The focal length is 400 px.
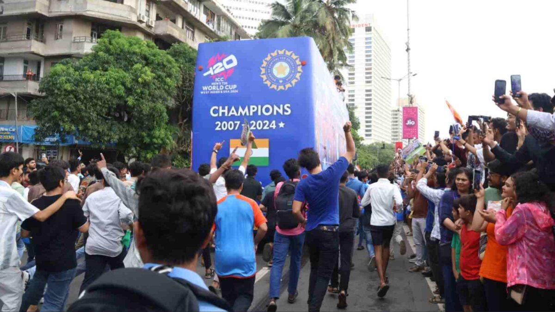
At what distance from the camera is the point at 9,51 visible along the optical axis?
25.3 meters

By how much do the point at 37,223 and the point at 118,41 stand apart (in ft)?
63.8

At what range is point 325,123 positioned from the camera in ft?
30.7

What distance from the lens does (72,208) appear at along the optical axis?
386 centimetres

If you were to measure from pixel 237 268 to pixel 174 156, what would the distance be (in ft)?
72.4

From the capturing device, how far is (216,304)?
1.17 metres

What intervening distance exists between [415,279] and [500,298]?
10.9 feet

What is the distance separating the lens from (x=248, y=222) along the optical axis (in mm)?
3658

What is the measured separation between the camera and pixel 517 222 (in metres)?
2.96

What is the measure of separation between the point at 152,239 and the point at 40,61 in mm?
29695

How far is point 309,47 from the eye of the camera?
7.84 metres

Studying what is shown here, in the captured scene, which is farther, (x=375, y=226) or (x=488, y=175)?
(x=375, y=226)

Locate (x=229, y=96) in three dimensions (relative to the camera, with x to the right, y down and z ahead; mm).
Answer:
(-949, -1183, 8000)

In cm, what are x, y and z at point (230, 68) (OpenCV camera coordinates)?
(-94, -175, 804)

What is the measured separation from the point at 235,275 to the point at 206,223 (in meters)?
2.27

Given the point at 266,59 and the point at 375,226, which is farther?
the point at 266,59

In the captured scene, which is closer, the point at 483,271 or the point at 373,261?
the point at 483,271

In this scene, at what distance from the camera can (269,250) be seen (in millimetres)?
5012

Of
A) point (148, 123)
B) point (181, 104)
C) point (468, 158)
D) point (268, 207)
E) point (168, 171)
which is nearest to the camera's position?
point (168, 171)

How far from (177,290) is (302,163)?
3367mm

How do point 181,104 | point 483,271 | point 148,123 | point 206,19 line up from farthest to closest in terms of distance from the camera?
point 206,19 > point 181,104 > point 148,123 > point 483,271

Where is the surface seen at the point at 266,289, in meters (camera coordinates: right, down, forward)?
(-0.16, 1.88, 5.71)

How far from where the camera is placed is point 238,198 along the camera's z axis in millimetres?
3736
